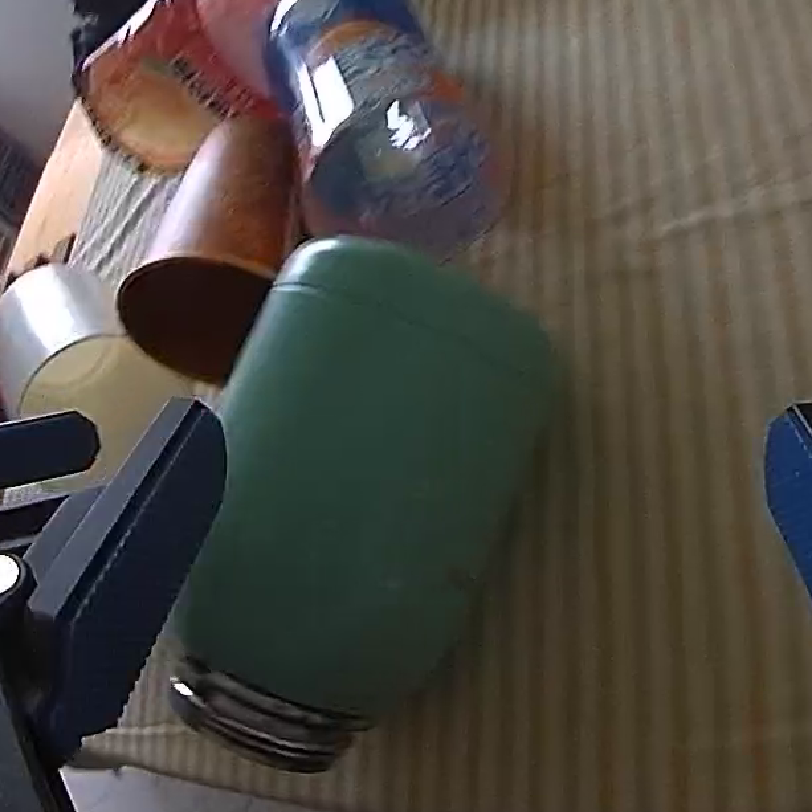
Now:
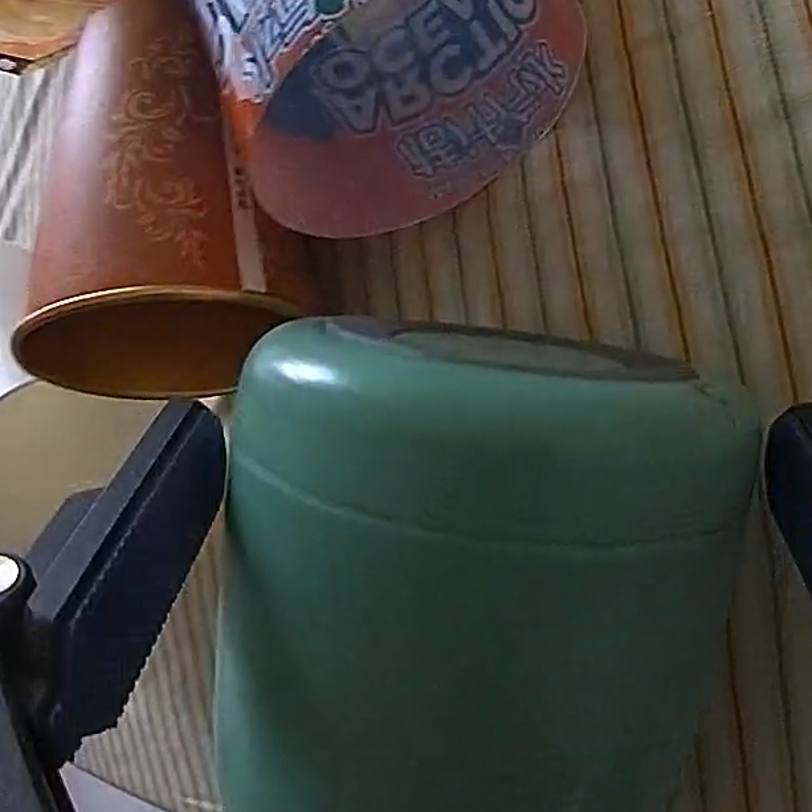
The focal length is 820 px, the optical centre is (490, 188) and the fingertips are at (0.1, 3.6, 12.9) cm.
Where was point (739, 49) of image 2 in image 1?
[600, 184]
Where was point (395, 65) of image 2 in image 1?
[403, 189]
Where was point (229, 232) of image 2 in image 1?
[280, 249]
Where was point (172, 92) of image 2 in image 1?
[263, 171]
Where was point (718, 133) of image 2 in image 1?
[580, 230]
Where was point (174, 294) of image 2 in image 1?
[243, 266]
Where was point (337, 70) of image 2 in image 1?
[367, 187]
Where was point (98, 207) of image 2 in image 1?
[203, 217]
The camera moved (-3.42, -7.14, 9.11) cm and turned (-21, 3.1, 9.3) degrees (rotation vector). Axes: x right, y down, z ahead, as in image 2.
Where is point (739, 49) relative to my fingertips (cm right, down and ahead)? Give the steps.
Match in image 1: (600, 184)
Lens distortion: small
With the camera's turn undone = (600, 184) rotated by (21, -3.1, -9.3) degrees = (533, -145)
Disparity in x = 533 - 739 = -206 px
Pixels from centre = 533 - 490 = 43 px
Depth = (focal length × move right - pixels from centre × move ahead) / disparity = (820 × (-3.42) - 43 × 9.11) / (-206) = (-2804.4 - 391.73) / (-206) = -3196.13 / (-206) = 15.5 cm
Right of the camera ≈ 4.9 cm
Down from the camera ≈ -2.7 cm
From the fingertips = (right, down, depth) - fingertips = (4.9, -2.7, 15.5) - (0.1, 3.6, 12.9) = (4.8, -6.3, 2.6) cm
Between the fingers? no
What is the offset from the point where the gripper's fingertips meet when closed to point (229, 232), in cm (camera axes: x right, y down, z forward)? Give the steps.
Match in image 1: (280, 249)
Lens distortion: small
With the camera's turn undone = (280, 249) rotated by (21, -3.1, -9.3) degrees = (212, -19)
Disparity in y = -19 - 232 = -251 px
Pixels from centre = -19 - 188 = -207 px
Depth = (focal length × move down - pixels from centre × move ahead) / disparity = (820 × (-7.14) - (-207) × 9.11) / (-251) = (-5854.8 - (-1885.77)) / (-251) = -3969.03 / (-251) = 15.8 cm
Right of the camera ≈ -5.2 cm
Down from the camera ≈ 0.9 cm
From the fingertips = (right, down, depth) - fingertips = (-5.2, 0.9, 15.8) - (0.1, 3.6, 12.9) = (-5.3, -2.7, 2.9) cm
Between the fingers? no
